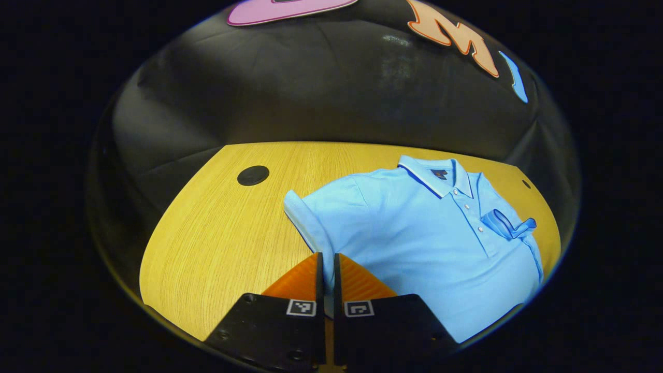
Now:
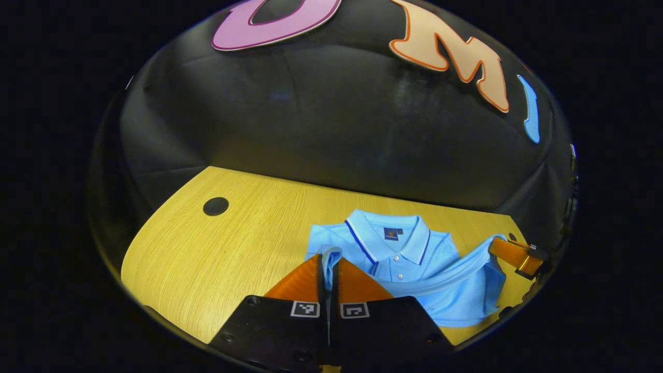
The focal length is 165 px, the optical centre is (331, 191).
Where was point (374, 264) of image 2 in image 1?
[440, 199]
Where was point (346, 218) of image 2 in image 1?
[398, 163]
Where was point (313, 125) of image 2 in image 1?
[344, 85]
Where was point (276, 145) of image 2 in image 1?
[307, 107]
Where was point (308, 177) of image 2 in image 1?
[343, 136]
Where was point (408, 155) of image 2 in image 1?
[429, 109]
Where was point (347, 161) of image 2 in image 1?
[379, 117]
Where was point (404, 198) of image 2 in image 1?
[430, 149]
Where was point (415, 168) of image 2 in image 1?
[436, 120]
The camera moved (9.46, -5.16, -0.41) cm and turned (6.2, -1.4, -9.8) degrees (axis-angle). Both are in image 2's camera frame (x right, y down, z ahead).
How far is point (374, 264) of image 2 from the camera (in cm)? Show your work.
Same point in image 1: (440, 199)
Lens distortion: too large to triangulate
Estimated depth ≈ 20.3 cm
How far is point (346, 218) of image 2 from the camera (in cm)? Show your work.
Same point in image 1: (398, 163)
Lens distortion: small
Corrected for the turn = (398, 163) rotated by (-6.2, 1.4, 9.8) degrees = (404, 193)
Shift in x = 404 - 346 = 58 px
Pixels from centre = 404 - 331 = 73 px
Depth = (focal length · move right - pixels from centre · move ahead) / shift = (165 · 9.46 - 73 · (-0.41)) / 58 = (1560.9 - (-29.93)) / 58 = 1590.83 / 58 = 27.4 cm
